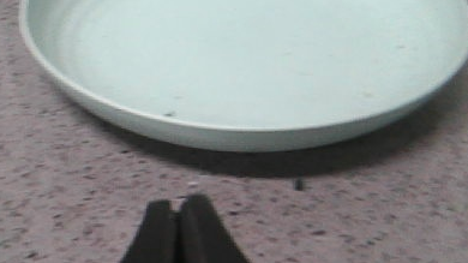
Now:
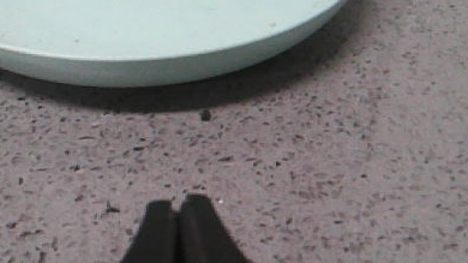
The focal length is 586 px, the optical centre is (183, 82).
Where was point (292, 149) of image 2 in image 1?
[385, 229]
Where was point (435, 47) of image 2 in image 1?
out of view
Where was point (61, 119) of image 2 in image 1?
[161, 176]
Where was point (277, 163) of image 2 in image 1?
[370, 243]
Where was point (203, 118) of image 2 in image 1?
[297, 187]
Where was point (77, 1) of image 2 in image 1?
[178, 57]
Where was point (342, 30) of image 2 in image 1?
[440, 107]
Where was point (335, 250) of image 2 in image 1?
out of view
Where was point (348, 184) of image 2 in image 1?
out of view
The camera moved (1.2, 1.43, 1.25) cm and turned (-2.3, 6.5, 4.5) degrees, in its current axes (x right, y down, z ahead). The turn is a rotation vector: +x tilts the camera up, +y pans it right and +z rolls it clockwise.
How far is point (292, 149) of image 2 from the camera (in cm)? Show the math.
Same point in image 1: (385, 229)
Lens distortion: small
With the camera's turn undone = (385, 229) rotated by (2.3, -6.5, -4.5) degrees = (321, 187)
Shift in y = 187 - 149 = 38 px
Pixels from centre = 187 - 82 = 105 px
Depth = (focal length * move down - pixels from centre * move ahead) / shift = (586 * 1.43 - 105 * 1.25) / 38 = (837.98 - 131.25) / 38 = 706.73 / 38 = 18.6 cm
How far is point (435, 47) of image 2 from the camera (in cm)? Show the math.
Same point in image 1: out of view, so can't triangulate
Depth ~ 23.5 cm
